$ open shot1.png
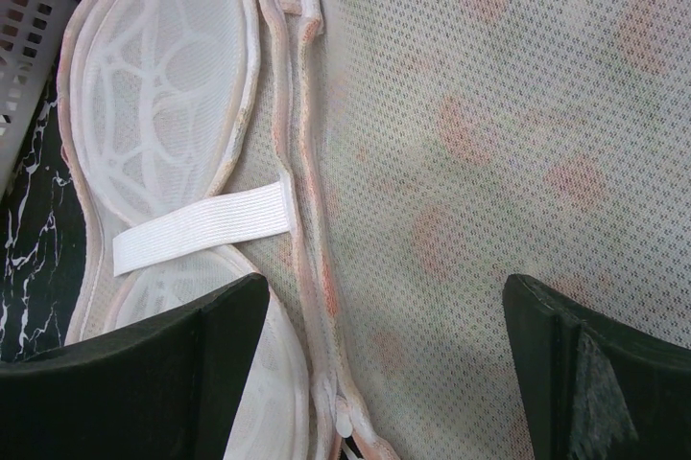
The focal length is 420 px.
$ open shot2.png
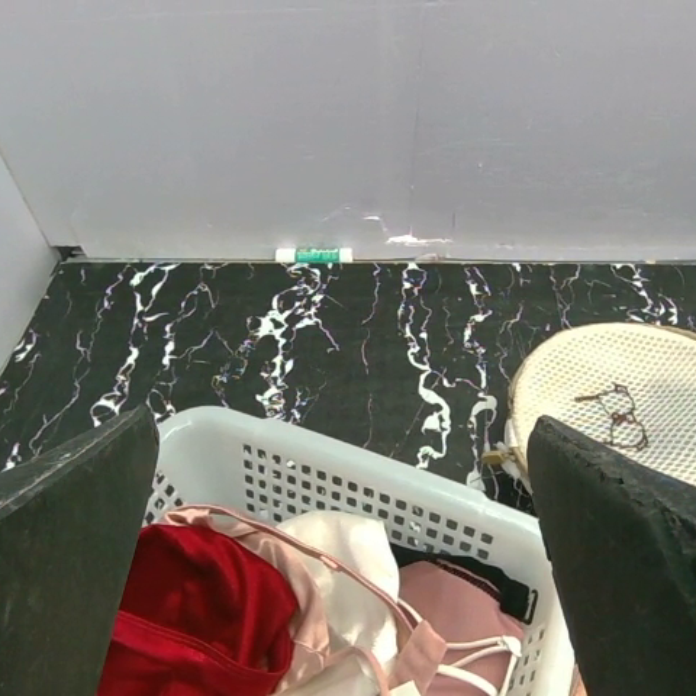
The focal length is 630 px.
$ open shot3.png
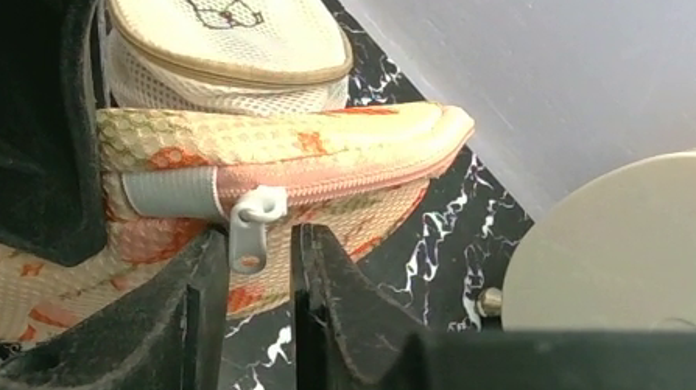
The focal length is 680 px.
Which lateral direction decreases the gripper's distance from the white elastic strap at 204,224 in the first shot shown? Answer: left
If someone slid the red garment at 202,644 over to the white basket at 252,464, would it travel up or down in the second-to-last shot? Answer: up
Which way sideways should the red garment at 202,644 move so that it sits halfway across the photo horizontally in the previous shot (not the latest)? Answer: right
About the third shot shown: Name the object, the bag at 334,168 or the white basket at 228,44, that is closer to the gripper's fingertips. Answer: bag
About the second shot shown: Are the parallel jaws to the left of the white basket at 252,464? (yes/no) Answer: No.
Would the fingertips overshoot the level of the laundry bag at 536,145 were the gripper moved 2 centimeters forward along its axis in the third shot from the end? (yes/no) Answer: No.
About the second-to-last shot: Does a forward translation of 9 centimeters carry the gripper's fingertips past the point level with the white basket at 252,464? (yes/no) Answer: No.
